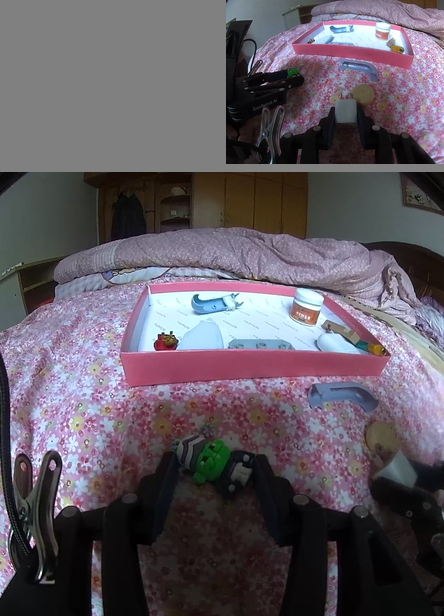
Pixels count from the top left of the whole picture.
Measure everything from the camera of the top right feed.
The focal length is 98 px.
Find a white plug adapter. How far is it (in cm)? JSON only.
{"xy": [346, 113], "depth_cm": 10.3}
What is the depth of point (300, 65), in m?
0.200
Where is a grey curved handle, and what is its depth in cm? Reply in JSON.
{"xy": [360, 69], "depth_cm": 17.0}
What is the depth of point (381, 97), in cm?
13.5
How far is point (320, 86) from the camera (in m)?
0.158
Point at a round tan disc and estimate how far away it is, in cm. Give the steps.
Pixel: (363, 95)
Edges: (354, 87), (373, 100)
Size in the image = √((373 − 354)² + (100 − 87)²) = 23 px
True size ≈ 3.2 cm
Depth = focal length × true size / size in the image = 98 × 3.2 / 23 = 13.6 cm
